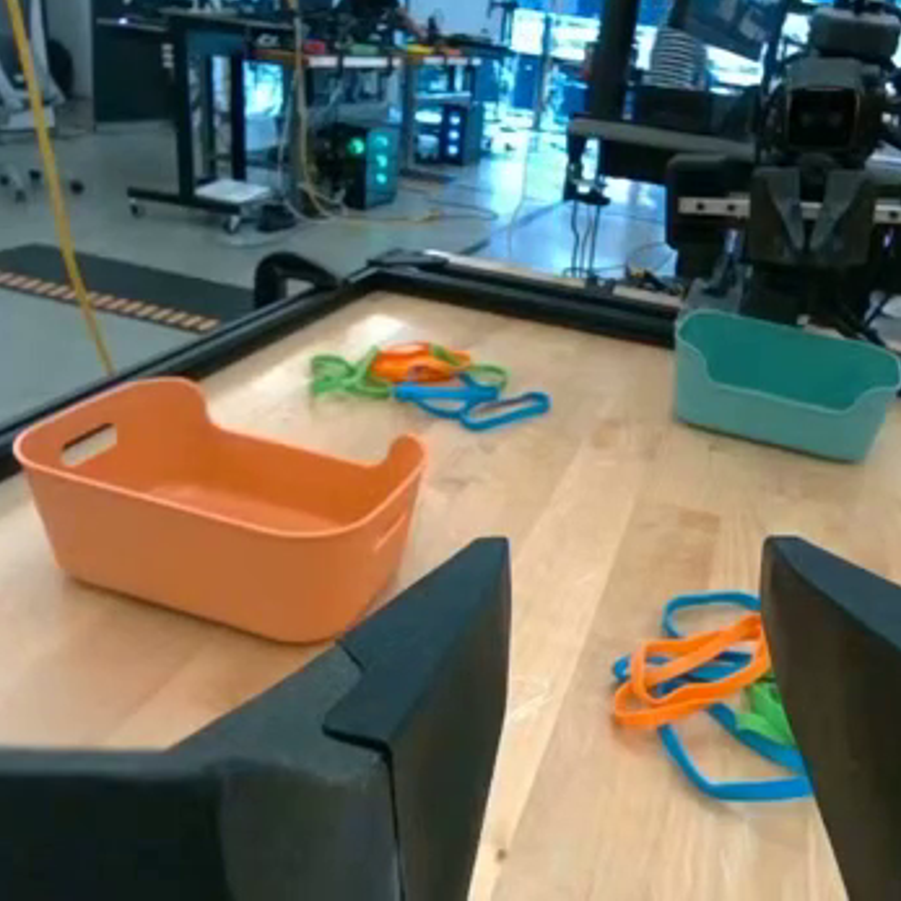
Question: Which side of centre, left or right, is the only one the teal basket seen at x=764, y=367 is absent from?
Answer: left

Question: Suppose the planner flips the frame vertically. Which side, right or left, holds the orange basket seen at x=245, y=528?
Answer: left

